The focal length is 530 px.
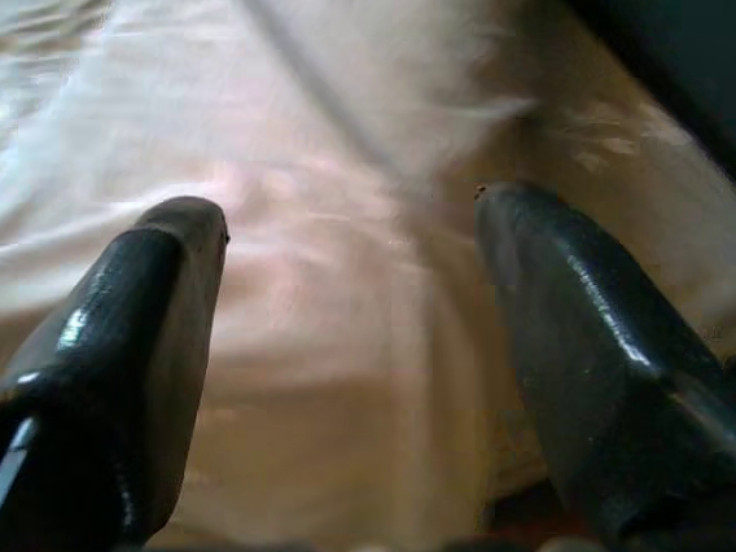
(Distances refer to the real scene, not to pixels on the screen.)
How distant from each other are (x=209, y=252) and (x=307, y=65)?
0.26 meters

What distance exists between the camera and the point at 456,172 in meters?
0.26

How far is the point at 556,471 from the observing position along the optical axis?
75mm

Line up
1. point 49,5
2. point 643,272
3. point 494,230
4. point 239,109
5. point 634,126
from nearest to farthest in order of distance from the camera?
point 643,272 → point 494,230 → point 239,109 → point 634,126 → point 49,5

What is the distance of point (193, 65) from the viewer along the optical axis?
34.7 cm

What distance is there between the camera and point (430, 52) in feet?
0.99

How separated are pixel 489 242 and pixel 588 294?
0.108 ft

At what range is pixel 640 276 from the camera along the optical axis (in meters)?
0.07

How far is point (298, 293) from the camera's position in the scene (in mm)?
231

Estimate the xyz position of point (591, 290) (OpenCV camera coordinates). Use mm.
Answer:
(27, 2, 64)

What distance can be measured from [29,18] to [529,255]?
2.456ft

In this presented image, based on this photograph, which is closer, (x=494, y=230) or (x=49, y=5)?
(x=494, y=230)

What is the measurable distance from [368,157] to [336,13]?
0.467 ft

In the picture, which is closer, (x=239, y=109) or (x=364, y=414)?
(x=364, y=414)

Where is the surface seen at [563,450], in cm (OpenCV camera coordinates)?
(2.7, 2.4, 7.2)

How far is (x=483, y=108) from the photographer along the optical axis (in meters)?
0.28

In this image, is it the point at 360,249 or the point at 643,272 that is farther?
the point at 360,249

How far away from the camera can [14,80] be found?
549 mm

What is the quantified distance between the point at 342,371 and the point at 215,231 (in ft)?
0.48

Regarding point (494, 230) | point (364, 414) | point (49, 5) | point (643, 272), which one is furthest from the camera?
point (49, 5)

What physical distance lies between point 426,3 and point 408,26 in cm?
2.5

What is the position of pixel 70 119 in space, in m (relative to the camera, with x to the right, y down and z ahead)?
(-0.205, -0.107, 0.344)

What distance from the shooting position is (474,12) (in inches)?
12.73
